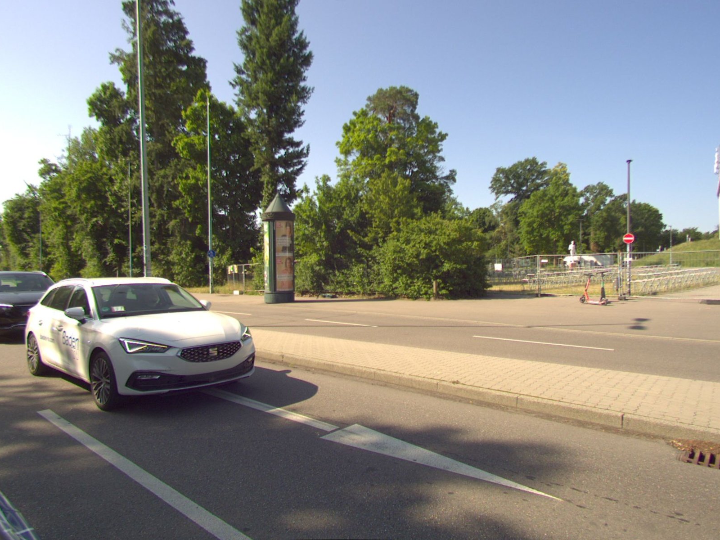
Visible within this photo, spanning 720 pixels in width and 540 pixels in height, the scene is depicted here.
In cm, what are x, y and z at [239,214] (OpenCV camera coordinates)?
(-1024, -457, 3780)

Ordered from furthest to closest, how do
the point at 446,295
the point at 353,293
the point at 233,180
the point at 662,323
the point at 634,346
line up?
1. the point at 233,180
2. the point at 353,293
3. the point at 446,295
4. the point at 662,323
5. the point at 634,346

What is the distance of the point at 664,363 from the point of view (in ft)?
24.9

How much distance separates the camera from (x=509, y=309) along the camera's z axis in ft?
57.1

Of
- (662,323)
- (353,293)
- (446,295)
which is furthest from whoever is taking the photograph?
(353,293)

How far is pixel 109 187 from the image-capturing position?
48.1 metres

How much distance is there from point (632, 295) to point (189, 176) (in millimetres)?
32289

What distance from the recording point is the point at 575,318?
14.7 m

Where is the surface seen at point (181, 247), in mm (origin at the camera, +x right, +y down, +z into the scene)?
(-17241, -2125, 42710)

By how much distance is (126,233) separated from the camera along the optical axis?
1923 inches

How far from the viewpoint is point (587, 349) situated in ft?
30.1

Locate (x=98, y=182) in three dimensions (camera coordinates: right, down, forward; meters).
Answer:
(-27.83, -9.10, 46.83)

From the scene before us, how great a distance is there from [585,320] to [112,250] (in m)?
45.8

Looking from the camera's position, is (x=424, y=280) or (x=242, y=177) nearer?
(x=424, y=280)

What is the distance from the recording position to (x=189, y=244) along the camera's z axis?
3796 centimetres

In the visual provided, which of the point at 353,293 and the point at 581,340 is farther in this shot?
the point at 353,293

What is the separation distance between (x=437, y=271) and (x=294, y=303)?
712 cm

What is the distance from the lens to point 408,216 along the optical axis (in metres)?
25.3

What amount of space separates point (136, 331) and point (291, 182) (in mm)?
29852

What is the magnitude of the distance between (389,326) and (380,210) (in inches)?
483

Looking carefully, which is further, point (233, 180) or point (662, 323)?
point (233, 180)

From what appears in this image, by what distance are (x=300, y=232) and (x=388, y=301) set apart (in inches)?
310

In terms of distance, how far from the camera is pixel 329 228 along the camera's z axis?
25938 millimetres
